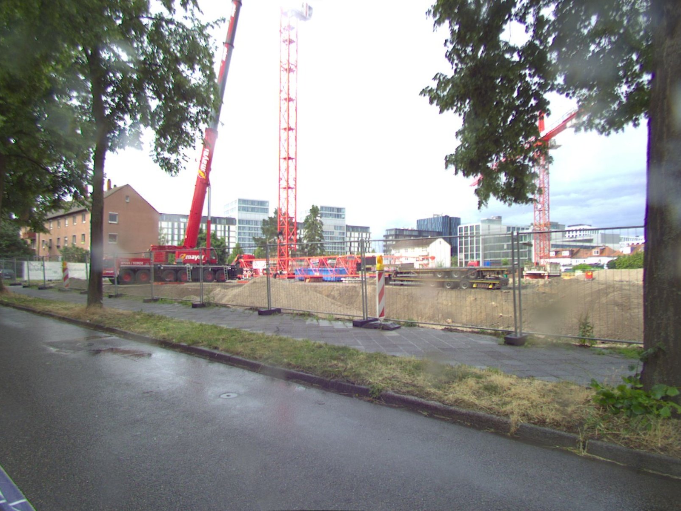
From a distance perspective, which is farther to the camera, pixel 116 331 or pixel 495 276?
pixel 495 276

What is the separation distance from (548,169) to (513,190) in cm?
67

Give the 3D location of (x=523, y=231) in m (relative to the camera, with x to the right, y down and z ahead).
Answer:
(3.27, -0.42, 7.80)

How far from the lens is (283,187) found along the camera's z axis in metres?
66.0

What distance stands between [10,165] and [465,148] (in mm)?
26491

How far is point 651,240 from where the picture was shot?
410 cm

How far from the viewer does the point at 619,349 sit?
69.8 feet

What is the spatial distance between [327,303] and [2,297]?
20.0 m

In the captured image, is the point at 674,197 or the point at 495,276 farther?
the point at 495,276

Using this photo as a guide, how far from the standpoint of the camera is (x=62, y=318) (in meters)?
11.7

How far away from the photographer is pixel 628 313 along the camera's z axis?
2517 centimetres

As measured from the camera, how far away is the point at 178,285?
40.5 m

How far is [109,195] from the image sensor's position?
5734 centimetres

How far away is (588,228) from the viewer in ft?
23.8

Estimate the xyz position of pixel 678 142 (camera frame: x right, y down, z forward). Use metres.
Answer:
(2.94, -0.96, 3.85)

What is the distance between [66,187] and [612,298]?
32057mm

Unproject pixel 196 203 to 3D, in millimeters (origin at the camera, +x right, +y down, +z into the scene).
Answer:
(-16196, -5659, 46942)

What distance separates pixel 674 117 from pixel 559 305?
90.6 ft

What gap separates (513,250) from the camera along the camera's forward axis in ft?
25.7

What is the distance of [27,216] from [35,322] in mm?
22705

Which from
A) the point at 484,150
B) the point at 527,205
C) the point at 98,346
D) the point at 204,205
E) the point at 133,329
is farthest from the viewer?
the point at 204,205

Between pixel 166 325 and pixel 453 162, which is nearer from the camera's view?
pixel 453 162

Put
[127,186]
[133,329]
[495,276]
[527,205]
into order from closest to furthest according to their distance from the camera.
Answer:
1. [527,205]
2. [133,329]
3. [495,276]
4. [127,186]
